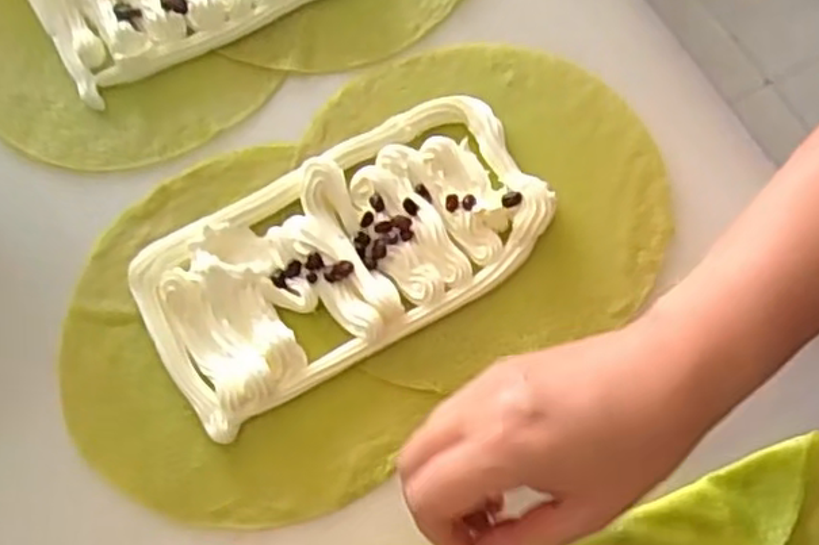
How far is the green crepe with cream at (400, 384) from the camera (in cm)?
43.7
